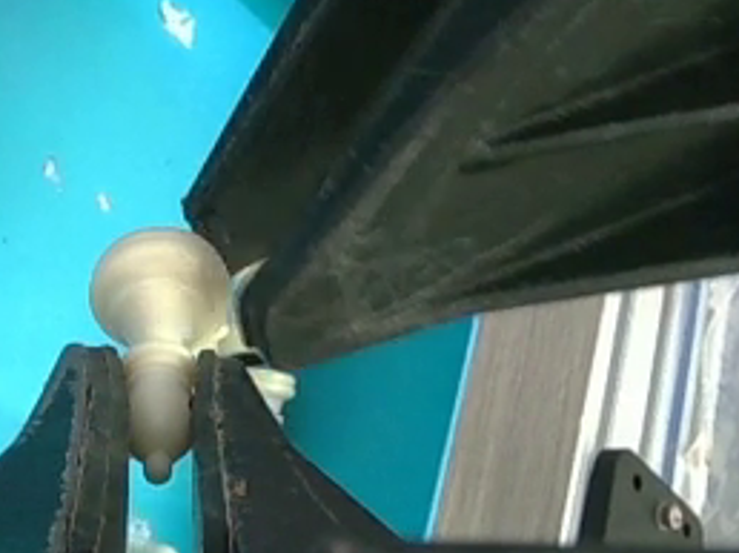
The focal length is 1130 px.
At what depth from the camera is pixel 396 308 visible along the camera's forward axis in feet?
0.484

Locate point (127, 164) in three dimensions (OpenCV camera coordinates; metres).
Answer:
(-0.059, -0.027, 0.269)

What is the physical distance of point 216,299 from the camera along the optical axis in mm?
156

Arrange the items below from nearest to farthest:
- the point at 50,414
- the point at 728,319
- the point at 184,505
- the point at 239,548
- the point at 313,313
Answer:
the point at 239,548
the point at 50,414
the point at 313,313
the point at 184,505
the point at 728,319

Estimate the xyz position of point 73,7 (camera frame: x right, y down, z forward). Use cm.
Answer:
(-7.1, -6.5, 26.2)

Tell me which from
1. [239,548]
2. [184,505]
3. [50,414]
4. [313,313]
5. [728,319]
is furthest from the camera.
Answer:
[728,319]

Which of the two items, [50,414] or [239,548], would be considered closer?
[239,548]

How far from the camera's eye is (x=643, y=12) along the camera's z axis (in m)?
0.134

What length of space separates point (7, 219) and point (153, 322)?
108 mm

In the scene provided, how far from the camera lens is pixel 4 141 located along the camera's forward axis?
0.242 meters

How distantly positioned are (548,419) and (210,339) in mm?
269

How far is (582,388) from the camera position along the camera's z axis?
42.9 cm

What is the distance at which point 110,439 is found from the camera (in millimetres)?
107

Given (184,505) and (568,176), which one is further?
(184,505)

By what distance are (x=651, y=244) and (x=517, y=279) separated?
1.8cm

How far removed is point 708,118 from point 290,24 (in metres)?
0.055

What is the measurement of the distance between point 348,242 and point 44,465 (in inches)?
2.03

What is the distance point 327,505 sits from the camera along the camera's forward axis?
0.093 m

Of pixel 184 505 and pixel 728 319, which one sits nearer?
pixel 184 505

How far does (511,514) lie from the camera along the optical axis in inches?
15.06

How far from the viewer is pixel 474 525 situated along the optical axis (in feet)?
1.198

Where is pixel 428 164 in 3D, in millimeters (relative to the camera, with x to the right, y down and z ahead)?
(7, -13, 135)

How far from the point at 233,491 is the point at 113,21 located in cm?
20.1
